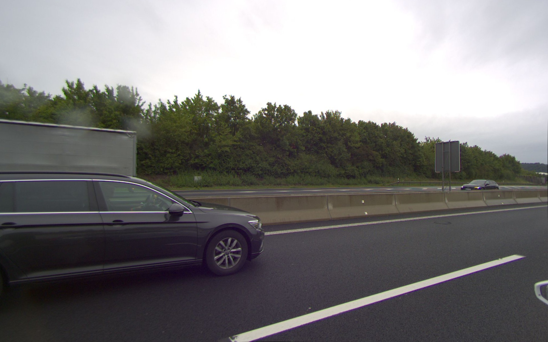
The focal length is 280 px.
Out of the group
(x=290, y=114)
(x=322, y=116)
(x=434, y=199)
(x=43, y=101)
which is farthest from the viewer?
(x=322, y=116)

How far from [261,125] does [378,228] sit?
38.1 meters

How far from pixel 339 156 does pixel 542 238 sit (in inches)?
1677

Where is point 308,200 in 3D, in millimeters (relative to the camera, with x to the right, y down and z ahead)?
(1057, 861, 9164)

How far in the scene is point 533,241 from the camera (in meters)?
6.27

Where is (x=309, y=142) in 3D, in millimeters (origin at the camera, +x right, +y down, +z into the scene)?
(5772, -5104, 48467)

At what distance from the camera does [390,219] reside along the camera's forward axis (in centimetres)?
904

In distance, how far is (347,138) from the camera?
5408cm

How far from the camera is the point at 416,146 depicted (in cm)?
6453

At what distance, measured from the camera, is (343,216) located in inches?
382

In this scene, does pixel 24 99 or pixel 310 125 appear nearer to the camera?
pixel 24 99

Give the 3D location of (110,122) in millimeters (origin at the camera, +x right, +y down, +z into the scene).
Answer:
(-18254, -5361, 31045)

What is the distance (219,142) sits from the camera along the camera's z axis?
35199 mm

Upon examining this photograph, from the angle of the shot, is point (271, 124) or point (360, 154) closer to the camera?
point (271, 124)

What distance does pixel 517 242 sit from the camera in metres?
6.39

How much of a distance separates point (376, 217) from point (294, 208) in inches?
118

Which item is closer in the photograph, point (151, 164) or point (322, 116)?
point (151, 164)

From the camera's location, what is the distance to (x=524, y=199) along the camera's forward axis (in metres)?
17.1

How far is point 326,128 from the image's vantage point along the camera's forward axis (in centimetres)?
4796

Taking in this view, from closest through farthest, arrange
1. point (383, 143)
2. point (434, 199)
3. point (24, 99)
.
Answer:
point (434, 199), point (24, 99), point (383, 143)

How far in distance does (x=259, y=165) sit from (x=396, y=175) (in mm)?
33066

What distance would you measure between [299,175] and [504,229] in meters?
34.9

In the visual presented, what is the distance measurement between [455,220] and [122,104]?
3417 centimetres
